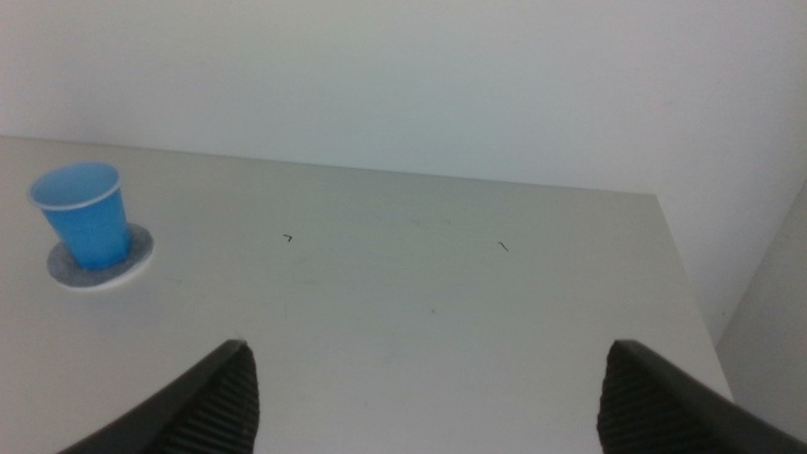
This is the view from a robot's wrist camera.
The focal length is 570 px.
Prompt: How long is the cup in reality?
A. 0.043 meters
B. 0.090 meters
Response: B

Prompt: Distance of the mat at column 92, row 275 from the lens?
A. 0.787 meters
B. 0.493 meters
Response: B

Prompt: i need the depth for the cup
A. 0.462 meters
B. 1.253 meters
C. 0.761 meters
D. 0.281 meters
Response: A

